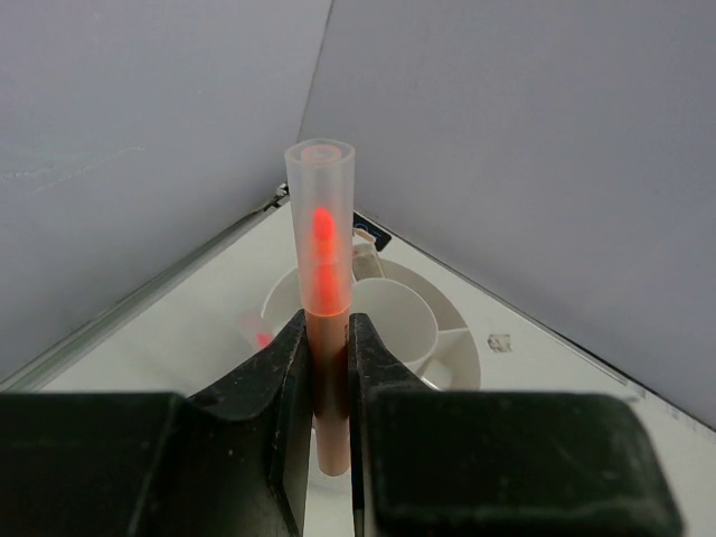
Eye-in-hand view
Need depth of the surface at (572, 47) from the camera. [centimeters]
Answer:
The surface at (572, 47) sits about 34.2 centimeters away.
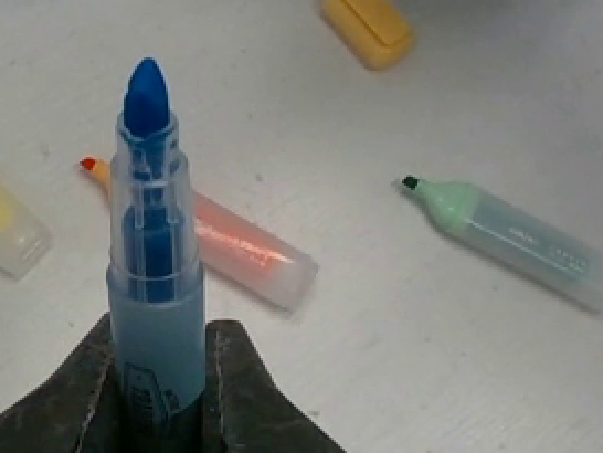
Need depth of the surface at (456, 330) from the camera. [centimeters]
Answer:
The surface at (456, 330) sits about 36.8 centimeters away.
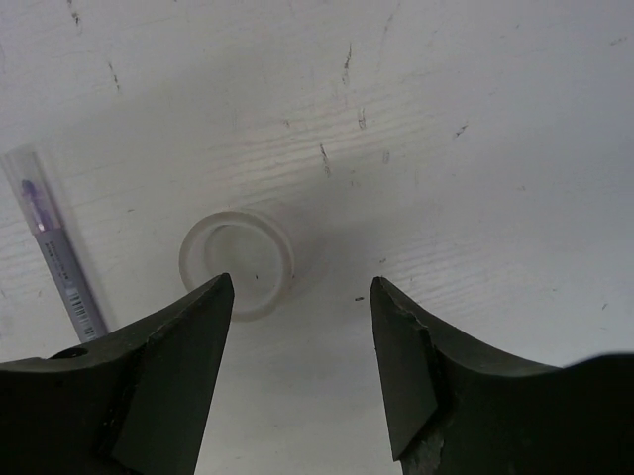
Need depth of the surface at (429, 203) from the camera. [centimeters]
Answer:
The surface at (429, 203) sits about 18.3 centimeters away.
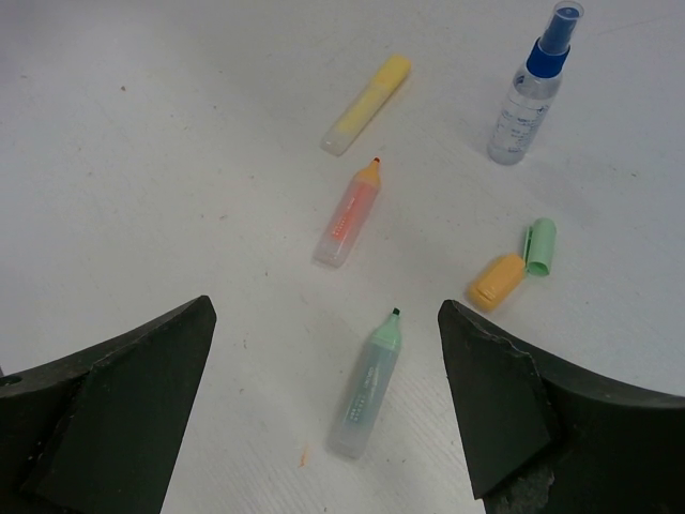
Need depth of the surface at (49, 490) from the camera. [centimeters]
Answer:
The surface at (49, 490) sits about 7.1 centimeters away.
